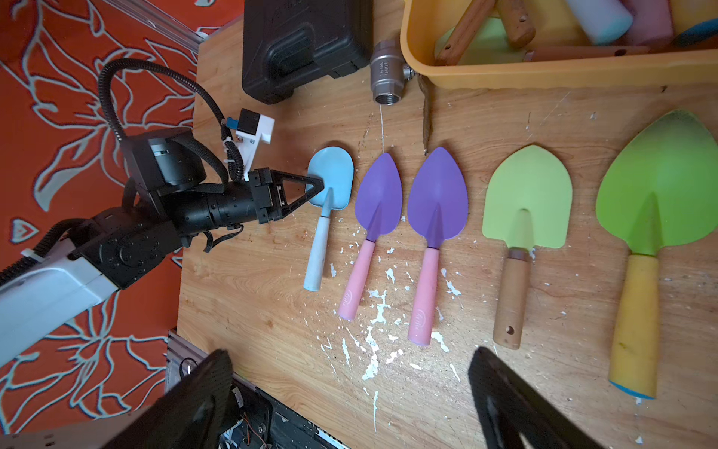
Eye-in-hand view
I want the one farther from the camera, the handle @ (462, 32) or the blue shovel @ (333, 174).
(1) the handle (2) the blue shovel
2
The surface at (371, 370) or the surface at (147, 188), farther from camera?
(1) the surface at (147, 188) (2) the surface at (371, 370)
2
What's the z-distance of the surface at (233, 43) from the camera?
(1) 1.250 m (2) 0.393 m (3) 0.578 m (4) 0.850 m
3
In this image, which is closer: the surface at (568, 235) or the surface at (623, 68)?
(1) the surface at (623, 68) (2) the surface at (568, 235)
1
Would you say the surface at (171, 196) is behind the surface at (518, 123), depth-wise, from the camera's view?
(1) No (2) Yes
2
